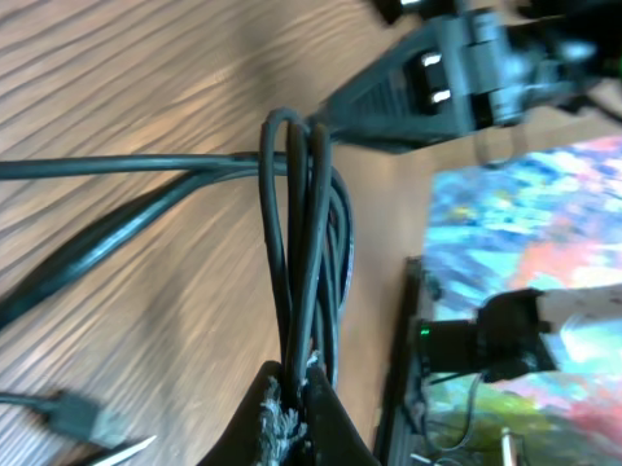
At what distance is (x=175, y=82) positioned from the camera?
24.9 cm

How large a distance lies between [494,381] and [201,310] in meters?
0.35

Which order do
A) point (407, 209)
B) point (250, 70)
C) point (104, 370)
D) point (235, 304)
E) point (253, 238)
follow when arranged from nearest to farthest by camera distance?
1. point (104, 370)
2. point (235, 304)
3. point (253, 238)
4. point (250, 70)
5. point (407, 209)

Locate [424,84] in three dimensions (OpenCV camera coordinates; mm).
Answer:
(63, -82, 235)

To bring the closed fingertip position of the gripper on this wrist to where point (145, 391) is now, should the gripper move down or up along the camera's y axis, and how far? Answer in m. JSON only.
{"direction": "down", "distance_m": 0.042}

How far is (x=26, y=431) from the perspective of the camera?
14.9cm

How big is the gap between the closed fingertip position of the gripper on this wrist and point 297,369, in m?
0.02

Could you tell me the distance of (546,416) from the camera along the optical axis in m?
1.58

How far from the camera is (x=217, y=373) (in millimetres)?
241

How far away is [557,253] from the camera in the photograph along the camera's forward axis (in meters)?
1.09

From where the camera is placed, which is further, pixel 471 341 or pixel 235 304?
pixel 471 341

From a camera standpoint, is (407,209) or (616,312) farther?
(407,209)

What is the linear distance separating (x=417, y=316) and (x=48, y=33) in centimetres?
48.5

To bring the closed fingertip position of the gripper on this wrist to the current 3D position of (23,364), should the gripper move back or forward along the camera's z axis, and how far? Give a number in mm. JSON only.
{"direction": "forward", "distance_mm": 56}

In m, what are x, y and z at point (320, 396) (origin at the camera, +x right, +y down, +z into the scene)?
(0.002, 0.029, 0.074)

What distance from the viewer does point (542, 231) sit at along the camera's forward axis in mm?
1094

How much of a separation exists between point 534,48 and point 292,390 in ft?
0.89

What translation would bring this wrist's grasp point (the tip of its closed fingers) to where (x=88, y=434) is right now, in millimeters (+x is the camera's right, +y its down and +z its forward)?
(-88, 49, 74)

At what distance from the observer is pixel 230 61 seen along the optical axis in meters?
0.30

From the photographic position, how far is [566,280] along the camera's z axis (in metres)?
1.10

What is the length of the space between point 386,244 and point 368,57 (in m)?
0.28

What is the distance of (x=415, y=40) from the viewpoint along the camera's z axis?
23.0cm

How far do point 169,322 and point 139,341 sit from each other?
2.0 centimetres

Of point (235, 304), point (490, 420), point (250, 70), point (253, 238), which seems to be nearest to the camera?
point (235, 304)

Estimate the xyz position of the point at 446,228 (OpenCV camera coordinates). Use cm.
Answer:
(37.2, -1.3, 117.2)

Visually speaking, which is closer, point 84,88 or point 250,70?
point 84,88

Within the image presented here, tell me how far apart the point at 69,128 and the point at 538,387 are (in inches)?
69.54
